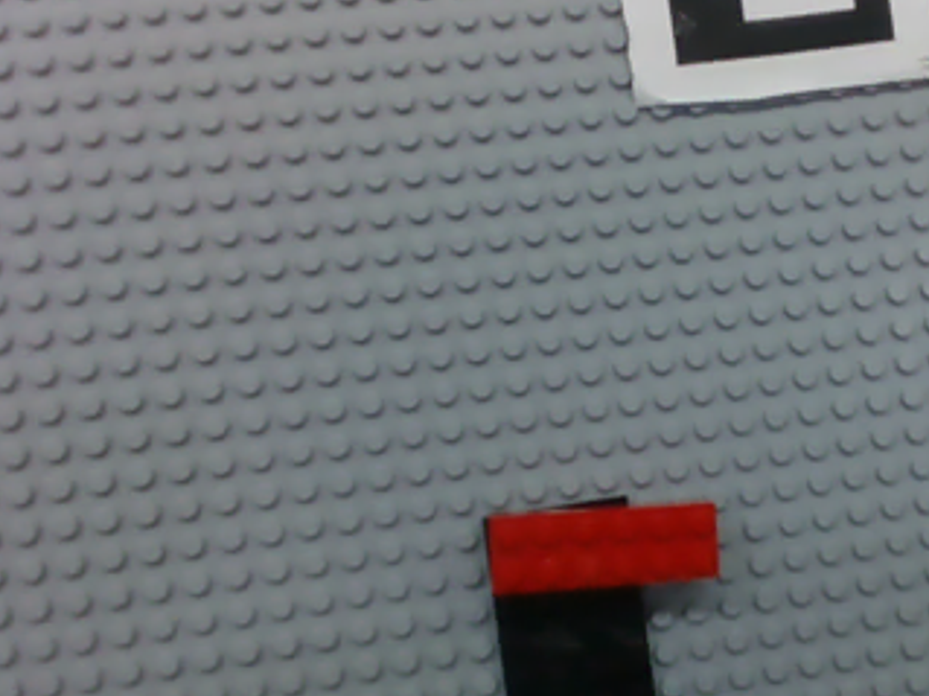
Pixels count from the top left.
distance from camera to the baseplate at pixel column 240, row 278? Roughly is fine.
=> Somewhere near 11 in.
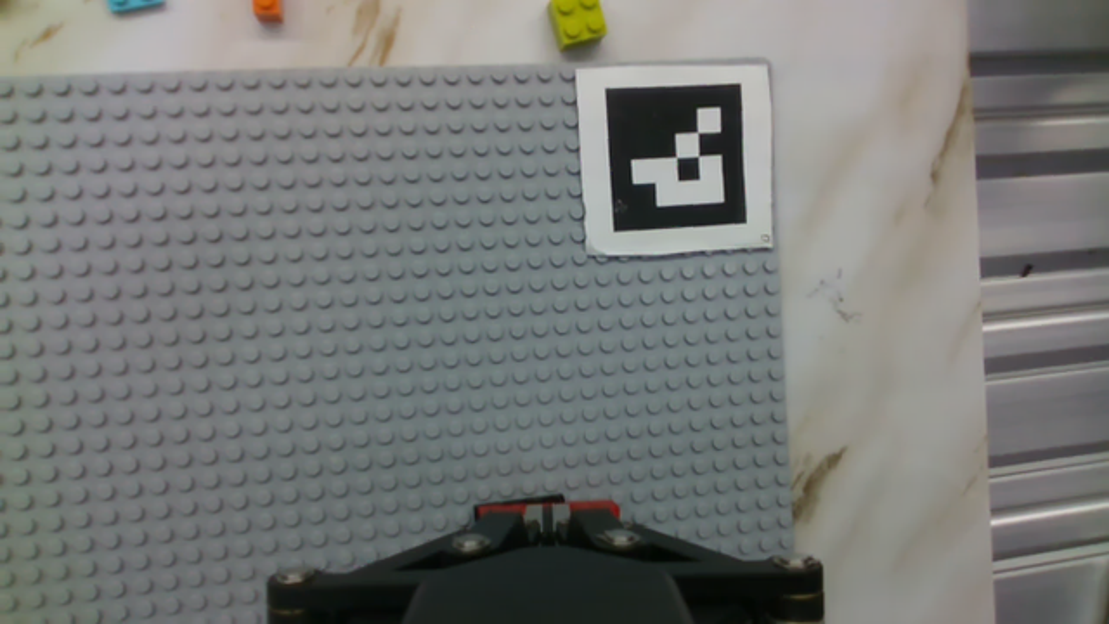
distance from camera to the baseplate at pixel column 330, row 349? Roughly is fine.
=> Somewhere near 10 in.
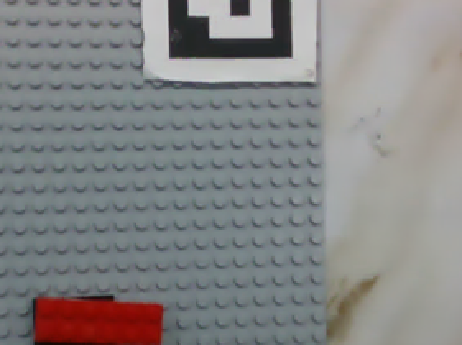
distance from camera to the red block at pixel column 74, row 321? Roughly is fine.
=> Somewhere near 11 in.
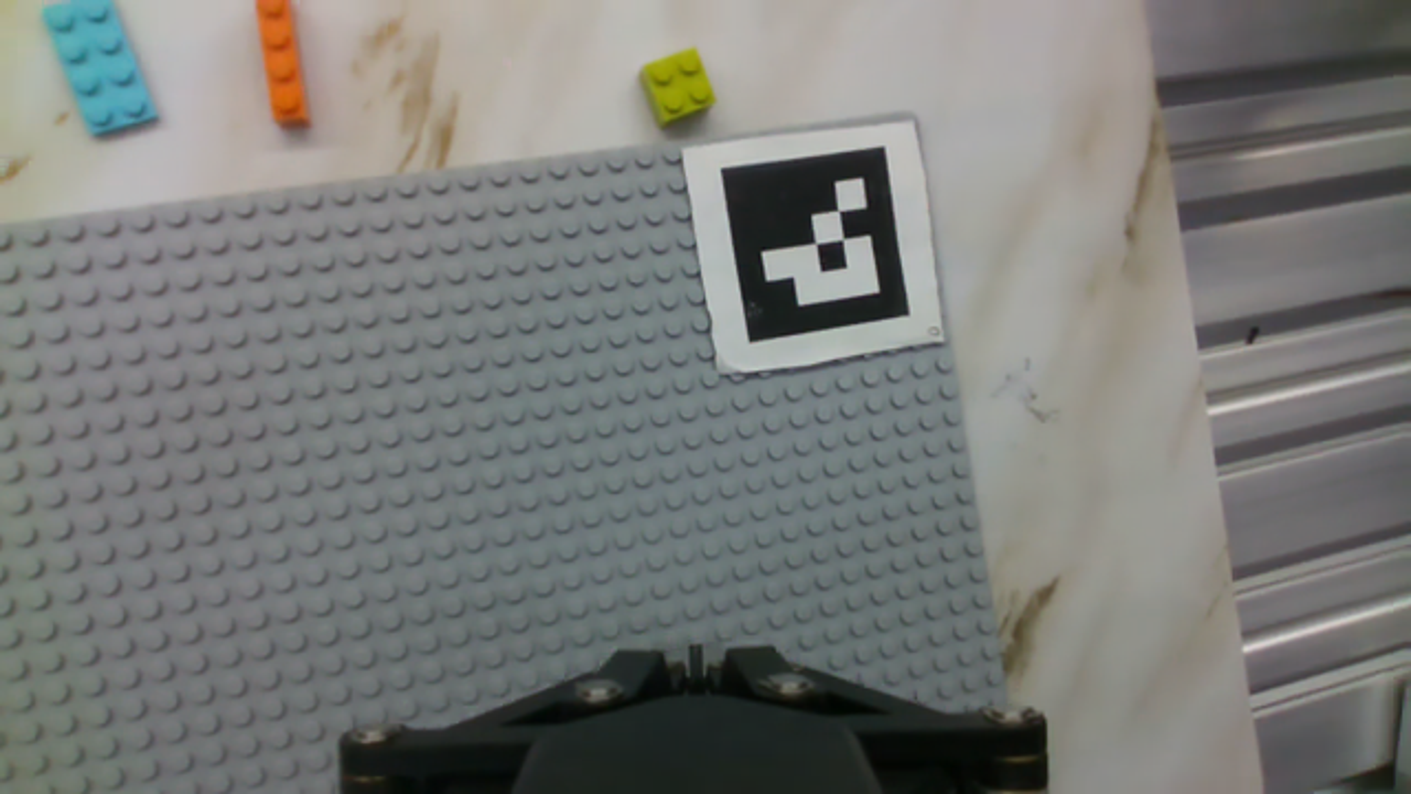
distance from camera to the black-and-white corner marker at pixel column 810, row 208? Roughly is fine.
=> Somewhere near 11 in.
